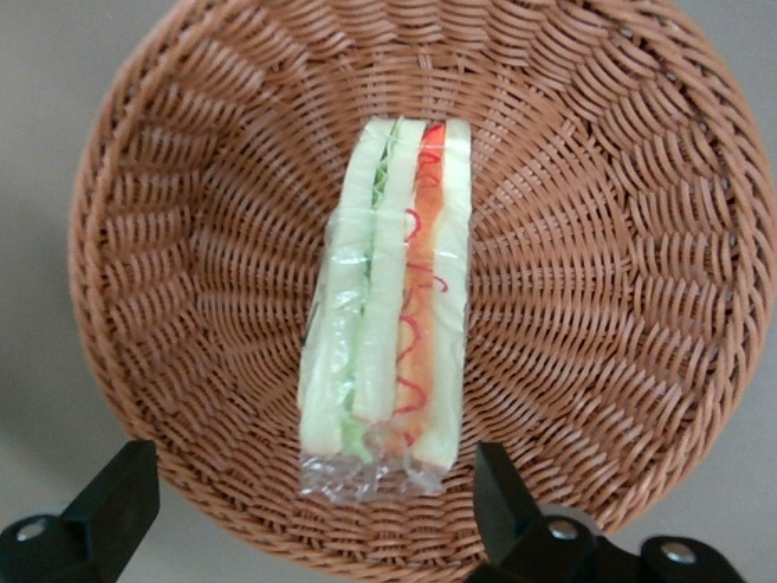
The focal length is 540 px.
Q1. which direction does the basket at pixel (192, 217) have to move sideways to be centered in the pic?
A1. right

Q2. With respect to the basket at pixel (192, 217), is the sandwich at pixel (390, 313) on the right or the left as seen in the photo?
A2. right

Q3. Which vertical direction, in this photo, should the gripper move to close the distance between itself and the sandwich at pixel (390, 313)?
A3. up

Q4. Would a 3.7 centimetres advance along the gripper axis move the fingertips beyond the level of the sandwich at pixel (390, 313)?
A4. yes

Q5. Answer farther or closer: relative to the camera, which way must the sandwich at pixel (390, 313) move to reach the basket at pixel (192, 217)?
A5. farther

